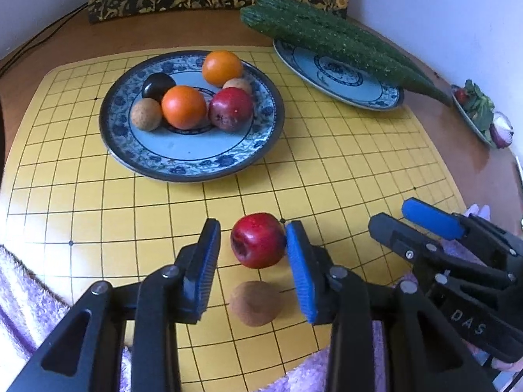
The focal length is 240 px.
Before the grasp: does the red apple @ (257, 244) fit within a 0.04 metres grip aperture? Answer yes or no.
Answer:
Yes.
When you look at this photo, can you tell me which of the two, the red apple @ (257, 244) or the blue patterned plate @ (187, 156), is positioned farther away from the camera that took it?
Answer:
blue patterned plate
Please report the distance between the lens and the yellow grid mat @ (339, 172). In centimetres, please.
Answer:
18.2
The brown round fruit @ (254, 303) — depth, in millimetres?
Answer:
100
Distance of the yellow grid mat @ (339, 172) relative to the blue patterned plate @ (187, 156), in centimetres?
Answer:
11.7
